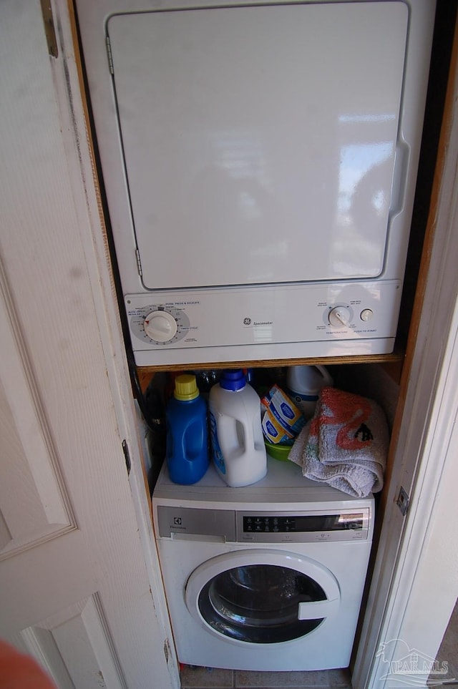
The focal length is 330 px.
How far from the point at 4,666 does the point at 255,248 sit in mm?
765

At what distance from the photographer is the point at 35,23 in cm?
54

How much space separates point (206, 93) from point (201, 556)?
1295mm

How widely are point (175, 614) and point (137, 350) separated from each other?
1038 mm

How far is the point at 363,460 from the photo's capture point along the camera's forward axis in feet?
3.32

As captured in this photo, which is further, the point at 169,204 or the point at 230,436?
the point at 230,436

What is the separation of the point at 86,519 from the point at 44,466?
0.18 m

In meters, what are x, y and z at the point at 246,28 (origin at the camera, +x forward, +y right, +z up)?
(0.67, 0.03, 0.63)

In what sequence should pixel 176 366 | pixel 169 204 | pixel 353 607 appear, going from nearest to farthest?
pixel 169 204, pixel 176 366, pixel 353 607

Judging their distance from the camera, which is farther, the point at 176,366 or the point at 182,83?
the point at 176,366

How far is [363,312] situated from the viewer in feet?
2.82

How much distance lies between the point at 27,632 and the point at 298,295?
107 centimetres

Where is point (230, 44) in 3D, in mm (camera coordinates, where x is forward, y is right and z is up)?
(672, 4, 604)

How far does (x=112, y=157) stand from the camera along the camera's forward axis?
734 mm

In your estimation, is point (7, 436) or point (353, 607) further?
point (353, 607)

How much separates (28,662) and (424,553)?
41.0 inches

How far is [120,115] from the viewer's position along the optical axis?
710 millimetres

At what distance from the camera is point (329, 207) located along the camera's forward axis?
30.5 inches

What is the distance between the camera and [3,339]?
0.61 m

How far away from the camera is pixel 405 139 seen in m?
0.73

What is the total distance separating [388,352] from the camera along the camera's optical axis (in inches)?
36.3

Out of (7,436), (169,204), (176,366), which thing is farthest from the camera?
(176,366)

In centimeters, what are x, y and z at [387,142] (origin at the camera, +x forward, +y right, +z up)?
(73, 35, 44)
